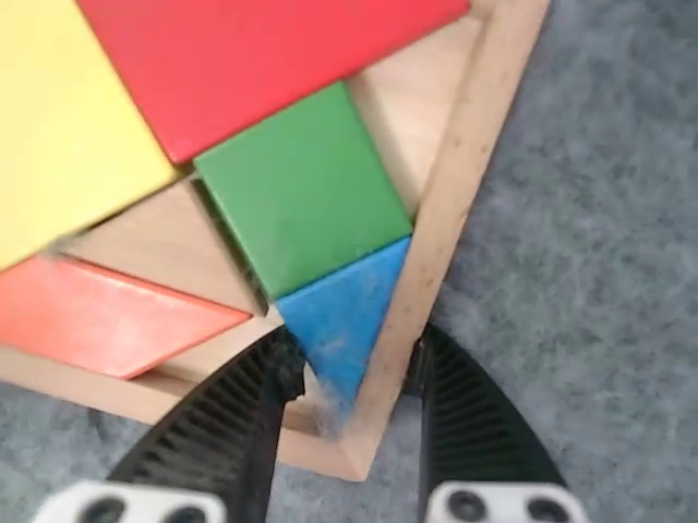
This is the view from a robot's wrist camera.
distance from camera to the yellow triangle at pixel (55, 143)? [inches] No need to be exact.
4 in
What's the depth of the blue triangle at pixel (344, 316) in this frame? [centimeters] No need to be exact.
12 cm
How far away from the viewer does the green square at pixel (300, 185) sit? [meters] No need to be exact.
0.11 m
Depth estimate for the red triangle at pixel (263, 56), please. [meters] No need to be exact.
0.11 m
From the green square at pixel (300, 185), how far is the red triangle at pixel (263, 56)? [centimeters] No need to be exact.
3 cm
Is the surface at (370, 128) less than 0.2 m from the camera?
yes
